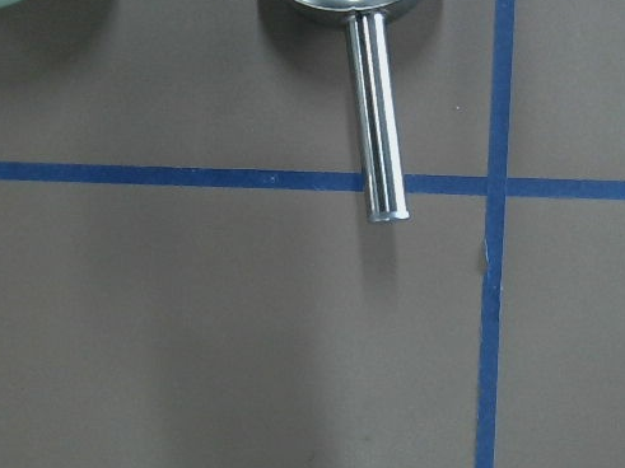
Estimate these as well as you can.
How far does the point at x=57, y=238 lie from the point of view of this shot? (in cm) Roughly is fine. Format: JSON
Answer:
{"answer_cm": 33}
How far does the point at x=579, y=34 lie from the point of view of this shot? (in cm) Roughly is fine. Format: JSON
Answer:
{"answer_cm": 30}
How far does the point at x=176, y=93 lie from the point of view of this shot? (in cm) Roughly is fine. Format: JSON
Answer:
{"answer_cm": 32}
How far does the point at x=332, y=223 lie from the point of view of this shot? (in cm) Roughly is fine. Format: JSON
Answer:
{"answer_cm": 31}
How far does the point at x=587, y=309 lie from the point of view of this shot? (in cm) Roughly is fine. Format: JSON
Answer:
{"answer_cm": 31}
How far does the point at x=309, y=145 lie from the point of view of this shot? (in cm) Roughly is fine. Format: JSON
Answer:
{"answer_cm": 31}
